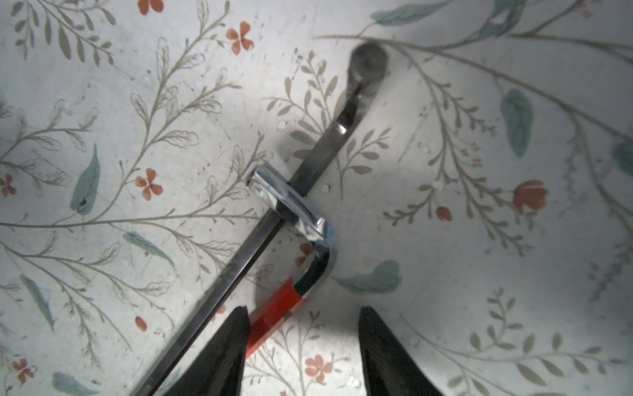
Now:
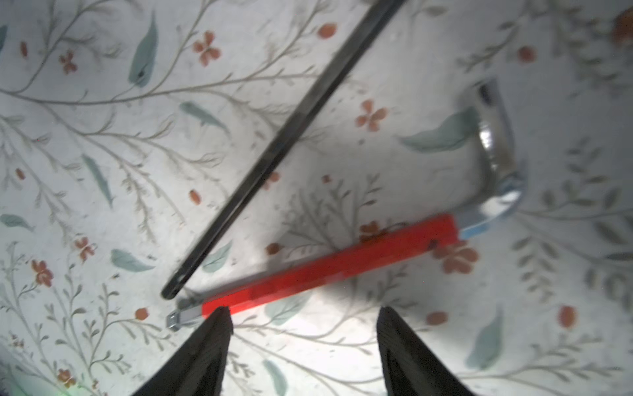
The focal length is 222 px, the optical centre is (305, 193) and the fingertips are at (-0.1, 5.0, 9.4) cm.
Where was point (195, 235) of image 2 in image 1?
[141, 361]
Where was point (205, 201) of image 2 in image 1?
[152, 328]
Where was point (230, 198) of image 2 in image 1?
[178, 327]
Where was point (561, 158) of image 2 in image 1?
[483, 305]
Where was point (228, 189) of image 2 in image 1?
[175, 318]
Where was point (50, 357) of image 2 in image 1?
out of view
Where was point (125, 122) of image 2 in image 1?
[67, 247]
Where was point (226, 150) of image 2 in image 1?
[171, 280]
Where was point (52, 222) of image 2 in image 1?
out of view
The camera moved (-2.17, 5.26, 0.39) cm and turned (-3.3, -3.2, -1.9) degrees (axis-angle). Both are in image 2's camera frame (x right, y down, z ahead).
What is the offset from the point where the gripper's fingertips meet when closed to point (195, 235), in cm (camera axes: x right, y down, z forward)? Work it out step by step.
Same point in image 1: (141, 361)
Lens distortion: small
Without the rotation = (141, 361) rotated by (3.3, 3.2, 1.9) degrees = (160, 331)
Shift in y = 331 − 235 = 96 px
Pixels from centre = 331 − 193 = 138 px
Depth = (focal length × move down − pixels from centre × move ahead) ÷ shift = (222 × 5.26 − 138 × 0.39) ÷ 96 = (1167.72 − 53.82) ÷ 96 = 1113.9 ÷ 96 = 11.6 cm
Right of the camera = (x − centre x) × depth ÷ focal length = (195 − 305) × 11.6 ÷ 222 = -5.7 cm
Down from the camera = (y − centre y) × depth ÷ focal length = (235 − 193) × 11.6 ÷ 222 = 2.2 cm
Offset = (right, down, depth) − fingertips = (-5.7, 2.2, 11.6) − (-0.1, 5.0, 9.4) = (-5.6, -2.8, 2.2) cm
Is that point where the fingertips would close? no
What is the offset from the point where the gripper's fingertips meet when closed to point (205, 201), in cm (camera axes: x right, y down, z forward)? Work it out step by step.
Same point in image 1: (152, 328)
Lens distortion: small
Without the rotation = (152, 328) rotated by (3.3, 3.2, 1.9) degrees = (170, 302)
Shift in y = 302 − 201 = 101 px
Pixels from centre = 302 − 193 = 109 px
Depth = (focal length × move down − pixels from centre × move ahead) ÷ shift = (222 × 5.26 − 109 × 0.39) ÷ 101 = (1167.72 − 42.51) ÷ 101 = 1125.21 ÷ 101 = 11.1 cm
Right of the camera = (x − centre x) × depth ÷ focal length = (205 − 305) × 11.1 ÷ 222 = -5.0 cm
Down from the camera = (y − centre y) × depth ÷ focal length = (201 − 193) × 11.1 ÷ 222 = 0.4 cm
Offset = (right, down, depth) − fingertips = (-5.0, 0.4, 11.1) − (-0.1, 5.0, 9.4) = (-4.9, -4.6, 1.7) cm
Is that point where the fingertips would close? no
